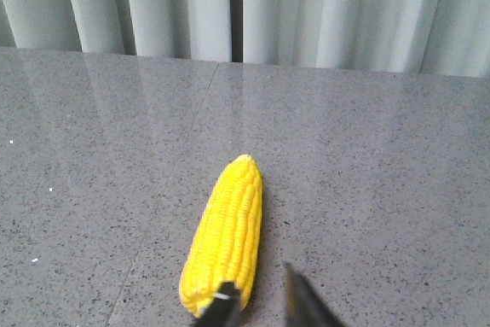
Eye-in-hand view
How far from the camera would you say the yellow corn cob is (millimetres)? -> 296 millimeters
